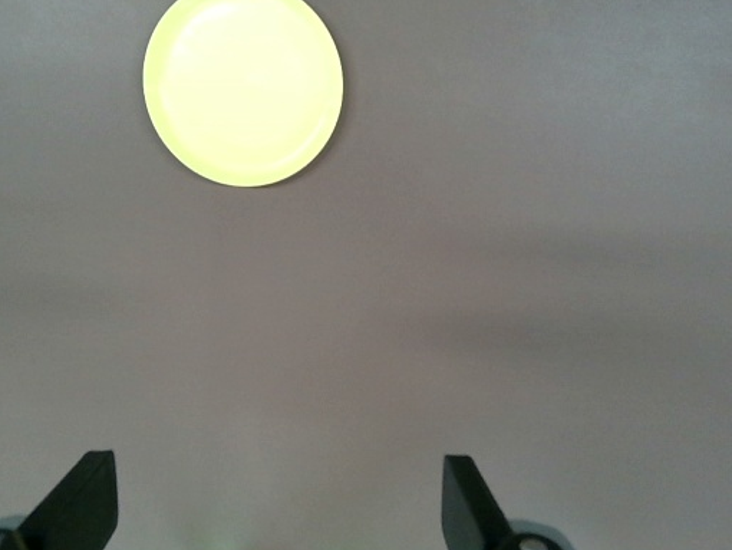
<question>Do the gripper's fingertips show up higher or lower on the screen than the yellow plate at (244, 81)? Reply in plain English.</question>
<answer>In the camera image, the gripper's fingertips appear lower than the yellow plate at (244, 81).</answer>
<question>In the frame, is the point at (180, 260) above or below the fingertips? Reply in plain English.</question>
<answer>In the frame, the point at (180, 260) is above the fingertips.</answer>
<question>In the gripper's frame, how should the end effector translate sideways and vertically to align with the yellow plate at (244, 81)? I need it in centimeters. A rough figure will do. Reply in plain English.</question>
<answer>To center the yellow plate at (244, 81) on the tool axis, the gripper moves 6 centimeters left and 19 centimeters up.</answer>
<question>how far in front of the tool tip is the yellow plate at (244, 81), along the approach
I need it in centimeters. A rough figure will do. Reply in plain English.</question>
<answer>The gripper's remaining advance to be level with the yellow plate at (244, 81) is 39 centimeters.</answer>
